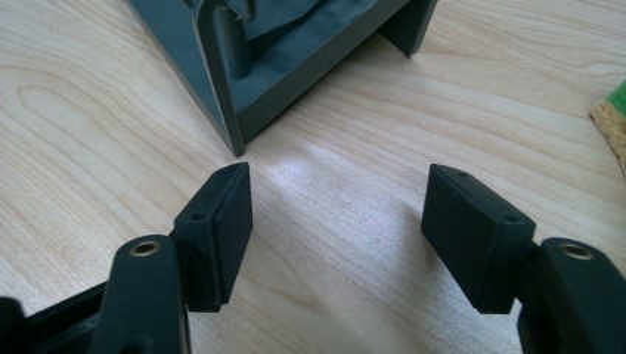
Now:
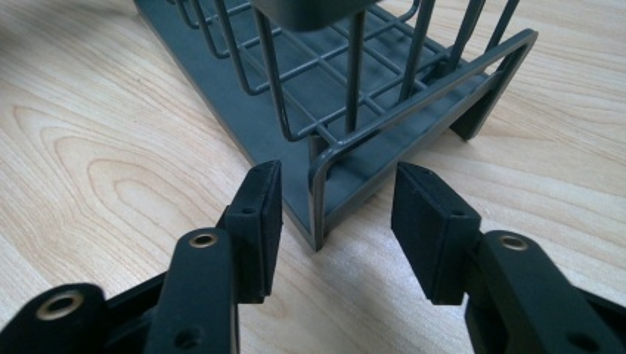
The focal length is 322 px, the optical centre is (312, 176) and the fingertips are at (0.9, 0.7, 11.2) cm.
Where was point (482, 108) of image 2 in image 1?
[419, 17]
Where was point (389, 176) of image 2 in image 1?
[313, 76]
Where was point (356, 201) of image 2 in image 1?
[274, 98]
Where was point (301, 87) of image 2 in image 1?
out of view
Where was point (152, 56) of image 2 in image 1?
out of view
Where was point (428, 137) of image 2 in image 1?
[357, 28]
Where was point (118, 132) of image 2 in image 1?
[29, 39]
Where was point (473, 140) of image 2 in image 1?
[416, 57]
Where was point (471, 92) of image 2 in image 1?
out of view
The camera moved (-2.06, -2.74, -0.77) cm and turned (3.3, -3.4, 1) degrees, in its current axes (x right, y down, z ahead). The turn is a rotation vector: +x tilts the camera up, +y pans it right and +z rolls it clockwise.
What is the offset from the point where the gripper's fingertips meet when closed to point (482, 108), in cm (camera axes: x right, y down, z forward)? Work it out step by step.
Match in image 1: (419, 17)
Lens distortion: small
Without the rotation = (419, 17) rotated by (-3.3, 3.4, -1) degrees = (435, 34)
Disparity in y = 34 - 108 = -74 px
Pixels from centre = 34 - 176 = -142 px
Depth = (focal length × move down - pixels from centre × move ahead) / disparity = (322 × (-2.74) - (-142) × (-0.77)) / (-74) = (-882.28 - 109.34) / (-74) = -991.62 / (-74) = 13.4 cm
Right of the camera = (x - centre x) × depth / focal length = (482 - 312) × 13.4 / 322 = 7.1 cm
Down from the camera = (y - centre y) × depth / focal length = (108 - 176) × 13.4 / 322 = -2.8 cm
From the fingertips = (right, down, depth) - fingertips = (7.1, -2.8, 13.4) - (0.9, 0.7, 11.2) = (6.2, -3.5, 2.2) cm
Between the fingers? no
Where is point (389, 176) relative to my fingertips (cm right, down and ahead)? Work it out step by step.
Match in image 1: (313, 76)
Lens distortion: small
Without the rotation = (313, 76) rotated by (-3.3, 3.4, -1) degrees = (330, 96)
Disparity in y = 96 - 176 = -80 px
Pixels from centre = 96 - 176 = -80 px
Depth = (focal length × move down - pixels from centre × move ahead) / disparity = (322 × (-2.74) - (-80) × (-0.77)) / (-80) = (-882.28 - 61.6) / (-80) = -943.88 / (-80) = 11.8 cm
Right of the camera = (x - centre x) × depth / focal length = (389 - 312) × 11.8 / 322 = 2.8 cm
Down from the camera = (y - centre y) × depth / focal length = (176 - 176) × 11.8 / 322 = 0.0 cm
From the fingertips = (right, down, depth) - fingertips = (2.8, 0.0, 11.8) - (0.9, 0.7, 11.2) = (1.9, -0.7, 0.6) cm
Between the fingers? maybe
